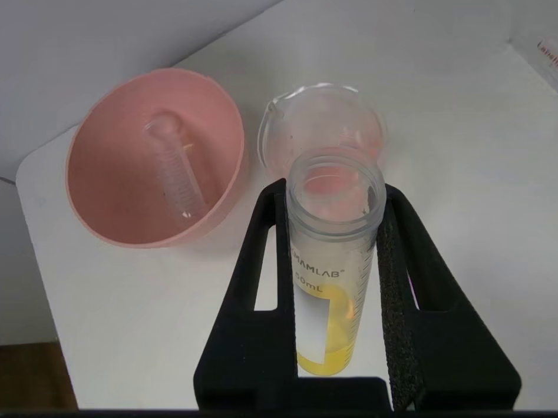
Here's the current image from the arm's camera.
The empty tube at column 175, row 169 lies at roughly 36 centimetres from the camera.
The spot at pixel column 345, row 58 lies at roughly 37 centimetres from the camera.
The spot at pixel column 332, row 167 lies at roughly 12 centimetres from the camera.
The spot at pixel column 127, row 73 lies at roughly 40 centimetres from the camera.
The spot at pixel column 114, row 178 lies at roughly 35 centimetres from the camera.
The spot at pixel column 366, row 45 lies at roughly 37 centimetres from the camera.
